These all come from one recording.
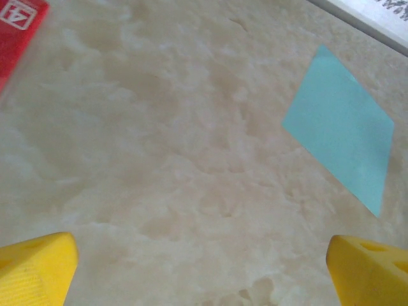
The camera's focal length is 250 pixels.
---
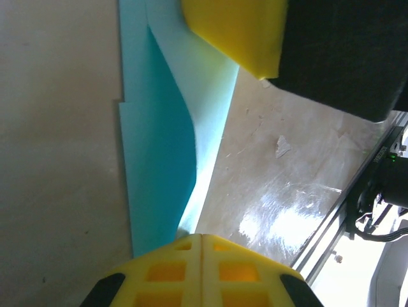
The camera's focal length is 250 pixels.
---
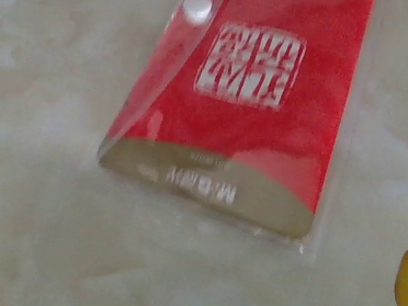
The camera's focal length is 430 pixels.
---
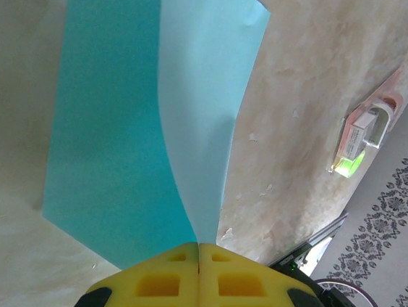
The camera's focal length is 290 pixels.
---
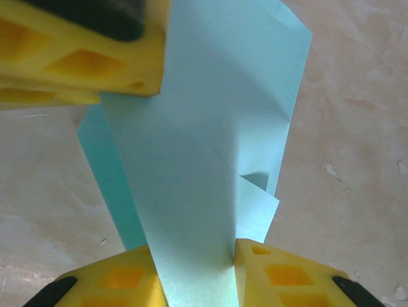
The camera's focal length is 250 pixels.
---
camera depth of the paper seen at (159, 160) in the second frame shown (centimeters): 9.0
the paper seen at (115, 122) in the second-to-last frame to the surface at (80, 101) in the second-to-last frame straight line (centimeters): 1.6
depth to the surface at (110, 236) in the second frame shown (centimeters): 8.3
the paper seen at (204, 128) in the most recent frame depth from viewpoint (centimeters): 12.5
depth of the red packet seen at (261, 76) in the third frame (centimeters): 16.6
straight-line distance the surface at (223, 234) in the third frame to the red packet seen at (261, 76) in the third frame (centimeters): 6.1
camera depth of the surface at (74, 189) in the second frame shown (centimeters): 7.2
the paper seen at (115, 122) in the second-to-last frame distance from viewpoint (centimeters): 11.0
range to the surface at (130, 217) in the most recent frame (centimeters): 11.1
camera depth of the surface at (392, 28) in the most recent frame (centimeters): 16.2
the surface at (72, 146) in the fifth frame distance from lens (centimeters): 11.3
